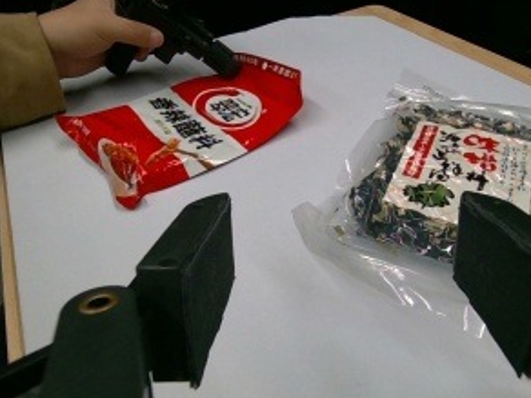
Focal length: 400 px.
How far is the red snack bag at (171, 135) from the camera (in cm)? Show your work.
True span ≈ 20.6 cm
Edges: (94, 162), (301, 91)
Span in pixels = sqrt((301 - 94)^2 + (162 - 91)^2) = 219 px
Distance from the camera = focal length * true span / span in pixels = 400 * 20.6 / 219 = 37.6 cm
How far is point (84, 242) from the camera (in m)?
0.29
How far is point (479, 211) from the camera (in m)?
0.09
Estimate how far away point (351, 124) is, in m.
0.39
